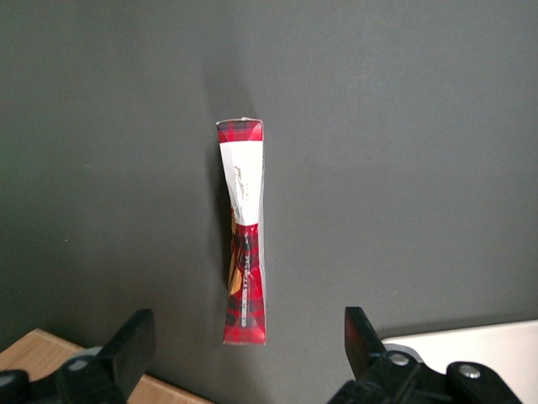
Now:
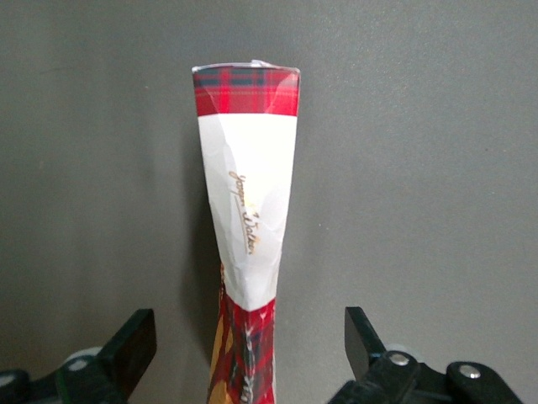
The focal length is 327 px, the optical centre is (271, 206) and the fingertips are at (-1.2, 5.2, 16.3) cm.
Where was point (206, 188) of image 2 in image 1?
[224, 174]
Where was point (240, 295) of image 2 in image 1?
[241, 219]
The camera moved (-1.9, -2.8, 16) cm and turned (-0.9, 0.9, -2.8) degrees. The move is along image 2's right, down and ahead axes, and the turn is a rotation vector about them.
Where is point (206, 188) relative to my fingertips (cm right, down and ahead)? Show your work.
In image 1: (224, 174)
Lens distortion: small, but the parallax is too slight for a reliable depth
Depth ~ 22.9 cm
Right of the camera = (x - centre x) * depth / focal length = (206 - 271) * 22.9 / 327 = -4.6 cm
Down from the camera = (y - centre y) * depth / focal length = (188 - 206) * 22.9 / 327 = -1.3 cm
Offset = (right, down, depth) - fingertips = (-4.6, -1.3, 22.9) - (-1.2, 5.2, 16.3) = (-3.4, -6.5, 6.6) cm
Between the fingers? no
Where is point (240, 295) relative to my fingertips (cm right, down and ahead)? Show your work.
In image 1: (241, 219)
Lens distortion: small
Without the rotation = (241, 219) rotated by (0.9, -0.9, 2.8) degrees = (235, 212)
Disparity in y = 212 - 295 = -83 px
Pixels from centre = 212 - 206 = 6 px
Depth = (focal length * move down - pixels from centre * move ahead) / disparity = (327 * (-2.8) - 6 * 16) / (-83) = (-915.6 - 96) / (-83) = -1011.6 / (-83) = 12.2 cm
Right of the camera = (x - centre x) * depth / focal length = (240 - 271) * 12.2 / 327 = -1.2 cm
Down from the camera = (y - centre y) * depth / focal length = (295 - 206) * 12.2 / 327 = 3.3 cm
Offset = (right, down, depth) - fingertips = (-1.2, 3.3, 12.2) - (-1.2, 5.2, 16.3) = (0.0, -1.9, -4.1) cm
Between the fingers? no
